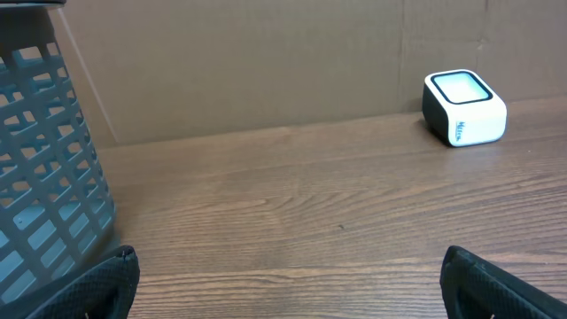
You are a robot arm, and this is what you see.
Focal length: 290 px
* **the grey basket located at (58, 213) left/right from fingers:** 22.0 centimetres left
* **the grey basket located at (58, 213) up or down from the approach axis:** down
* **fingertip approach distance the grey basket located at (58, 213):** 15.4 centimetres
